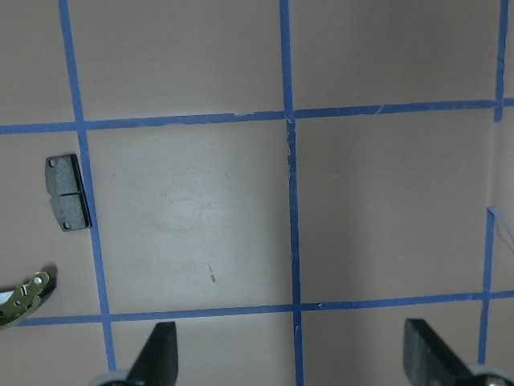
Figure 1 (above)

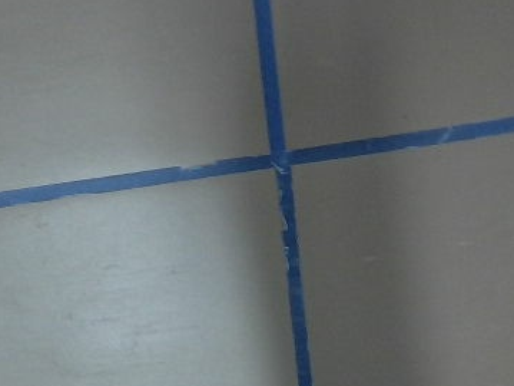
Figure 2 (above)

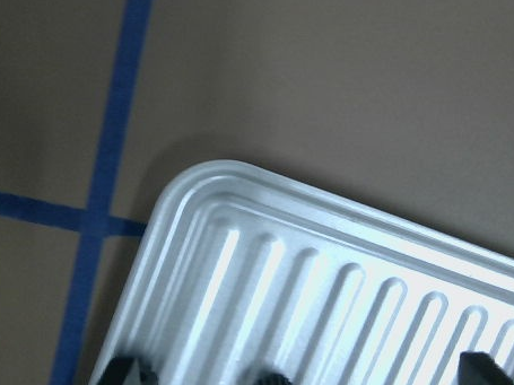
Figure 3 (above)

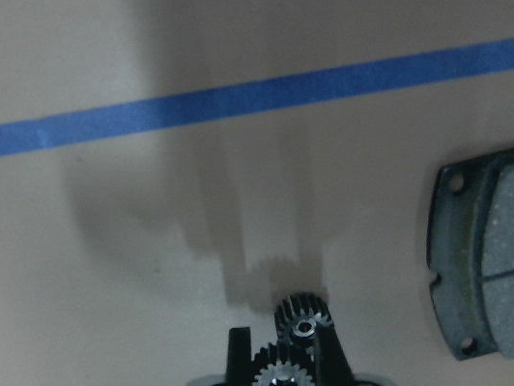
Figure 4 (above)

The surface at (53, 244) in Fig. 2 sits 424 mm from the camera.
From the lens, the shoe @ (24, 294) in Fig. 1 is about 442 mm away.
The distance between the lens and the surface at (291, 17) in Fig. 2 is 410 mm.
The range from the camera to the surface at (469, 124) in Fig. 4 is 153 mm.
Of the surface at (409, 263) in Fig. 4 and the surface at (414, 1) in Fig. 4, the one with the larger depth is the surface at (409, 263) in Fig. 4.
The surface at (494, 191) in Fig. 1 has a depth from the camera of 449 mm.
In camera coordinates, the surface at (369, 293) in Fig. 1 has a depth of 470 mm.
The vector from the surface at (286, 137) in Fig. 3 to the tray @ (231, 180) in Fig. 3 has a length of 29 mm.
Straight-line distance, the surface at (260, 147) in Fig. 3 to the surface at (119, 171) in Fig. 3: 59 mm.
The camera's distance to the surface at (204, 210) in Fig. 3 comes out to 218 mm.
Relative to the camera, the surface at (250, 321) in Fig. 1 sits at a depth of 474 mm.
